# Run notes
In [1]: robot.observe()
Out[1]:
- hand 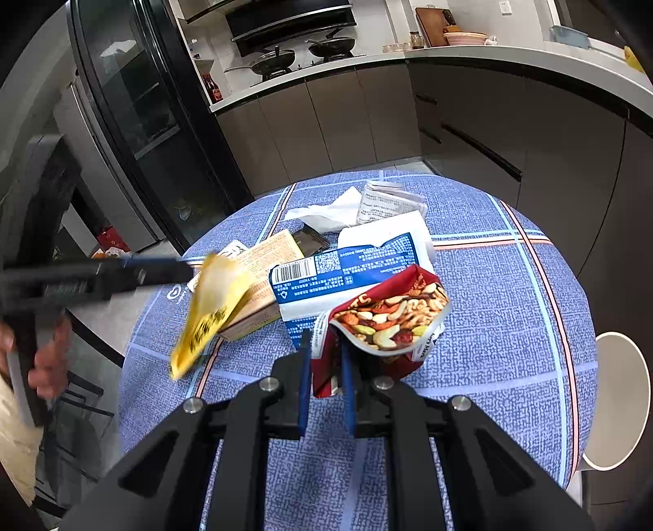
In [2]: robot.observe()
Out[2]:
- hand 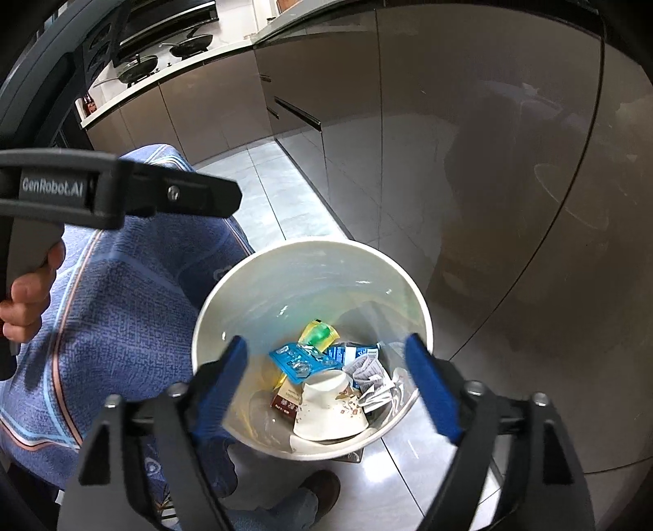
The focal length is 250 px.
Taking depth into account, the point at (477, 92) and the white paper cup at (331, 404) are 37.6 cm apart.
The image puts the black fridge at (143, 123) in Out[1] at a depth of 91.7 cm.
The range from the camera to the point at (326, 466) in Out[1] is 13.6 cm.
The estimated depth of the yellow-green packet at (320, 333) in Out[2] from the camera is 34.4 cm.
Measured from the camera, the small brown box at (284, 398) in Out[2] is 29.5 cm away.
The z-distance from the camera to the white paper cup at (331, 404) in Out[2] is 24.8 cm.
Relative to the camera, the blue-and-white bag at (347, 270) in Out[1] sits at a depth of 18.5 cm.
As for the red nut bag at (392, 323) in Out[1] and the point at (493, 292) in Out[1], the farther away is the point at (493, 292) in Out[1].
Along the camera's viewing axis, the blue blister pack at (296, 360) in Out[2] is 29.2 cm out.
